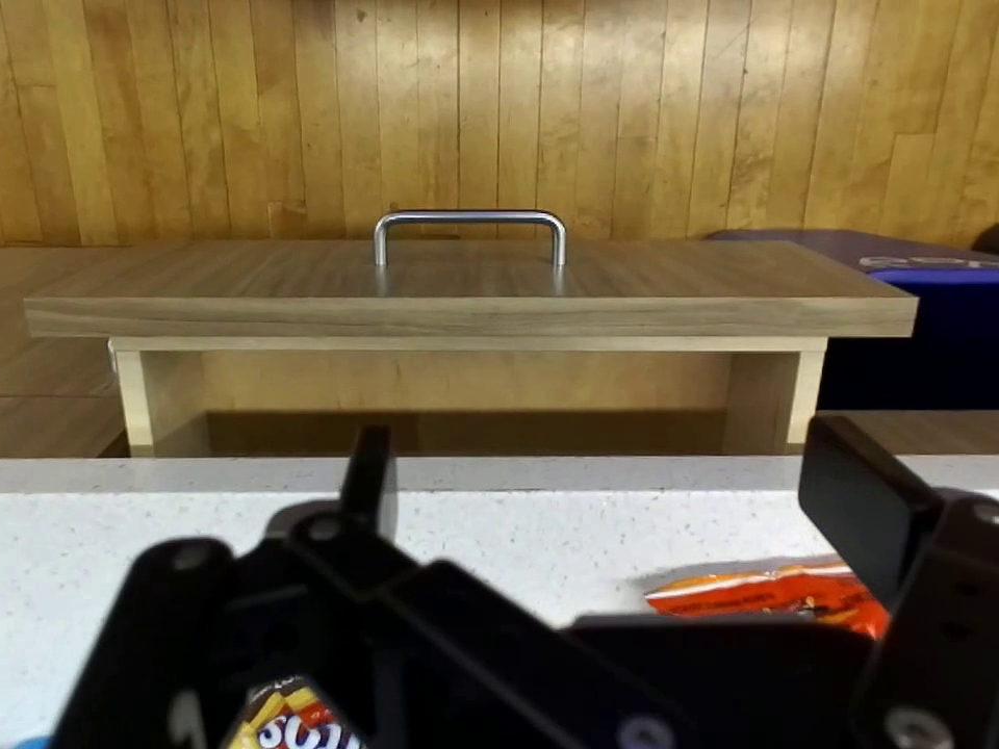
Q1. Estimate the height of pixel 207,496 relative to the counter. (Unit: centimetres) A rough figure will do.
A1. about 0 centimeters

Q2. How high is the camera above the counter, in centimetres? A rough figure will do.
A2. about 31 centimeters

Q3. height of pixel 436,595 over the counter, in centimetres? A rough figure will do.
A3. about 23 centimeters

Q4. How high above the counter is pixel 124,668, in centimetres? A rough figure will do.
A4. about 24 centimeters

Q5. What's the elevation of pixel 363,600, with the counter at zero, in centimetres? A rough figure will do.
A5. about 23 centimeters

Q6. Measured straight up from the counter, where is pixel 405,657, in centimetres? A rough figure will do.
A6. about 24 centimeters

